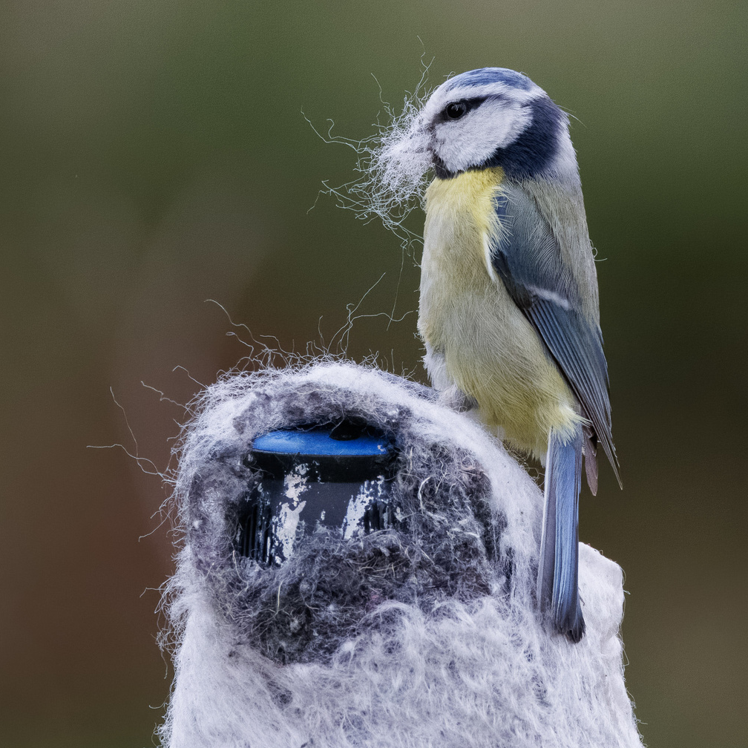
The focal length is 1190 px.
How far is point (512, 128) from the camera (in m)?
0.258
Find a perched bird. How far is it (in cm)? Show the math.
Pixel: (513, 291)
Edge pixels: (467, 73), (582, 633)
Span in pixels = sqrt((582 - 467)**2 + (633 - 73)**2) = 572 px
Physical span ~ 12.2 cm
Depth = focal length * physical span / span in pixels = 1190 * 12.2 / 572 = 25.4 cm
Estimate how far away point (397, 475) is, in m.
0.189
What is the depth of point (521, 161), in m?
0.262
